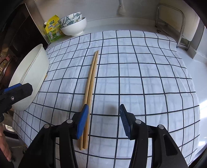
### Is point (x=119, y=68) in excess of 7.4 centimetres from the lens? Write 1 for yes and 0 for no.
1

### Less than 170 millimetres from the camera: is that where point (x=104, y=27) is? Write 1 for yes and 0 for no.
0

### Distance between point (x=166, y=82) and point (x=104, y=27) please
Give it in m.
Approximately 0.367 metres.

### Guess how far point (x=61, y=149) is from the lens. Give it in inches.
Approximately 1.6 inches.

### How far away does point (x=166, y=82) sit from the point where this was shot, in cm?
Approximately 13.1 centimetres.

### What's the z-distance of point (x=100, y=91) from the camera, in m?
Approximately 0.152 metres.

